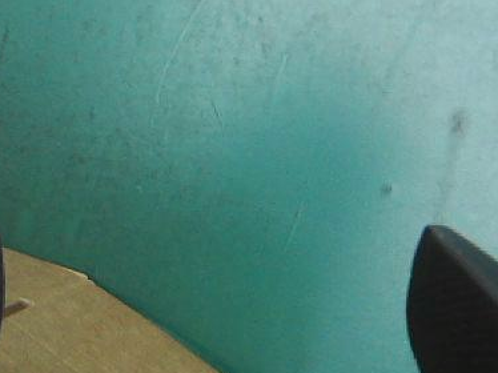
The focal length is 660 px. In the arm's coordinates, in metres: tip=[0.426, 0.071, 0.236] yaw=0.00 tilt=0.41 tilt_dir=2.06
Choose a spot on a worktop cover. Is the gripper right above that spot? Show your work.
Worktop cover: at (215, 8)
Going straight down, the gripper lands at: (275, 174)
Offset right in the image ≈ -0.026 m
Offset up in the image ≈ 0.068 m
Image right, in the arm's axes = (cos(yaw), sin(yaw)) = (cos(0.00), sin(0.00)) = (1.000, 0.000)
Image up, in the arm's axes = (-sin(yaw), cos(yaw)) = (0.000, 1.000)
Move = offset right · image right + offset up · image up = -0.026 · (1.000, 0.000) + 0.068 · (0.000, 1.000) = (-0.026, 0.068) m
Goal = tip + move = (0.426, 0.071) + (-0.026, 0.068) = (0.400, 0.139) m
Length of the move = √((-0.026)² + 0.068²) = 0.073 m
Lined up (within 0.02 m)? 0.073 ≥ 0.02, so no
